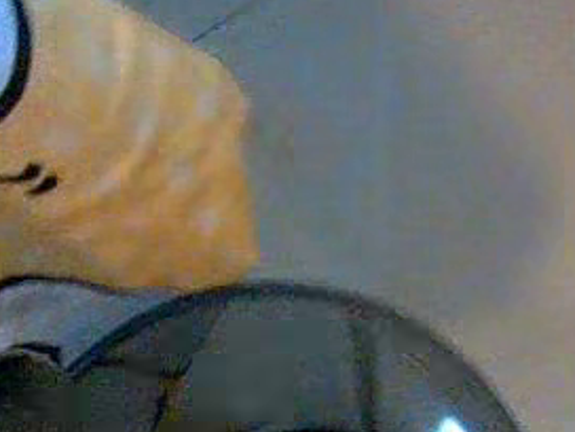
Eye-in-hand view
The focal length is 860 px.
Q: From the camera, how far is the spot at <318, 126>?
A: 75.6 cm
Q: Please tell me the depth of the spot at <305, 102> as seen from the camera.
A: 77.1 cm
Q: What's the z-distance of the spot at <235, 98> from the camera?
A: 31.5 cm
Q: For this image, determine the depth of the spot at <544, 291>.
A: 66.1 cm
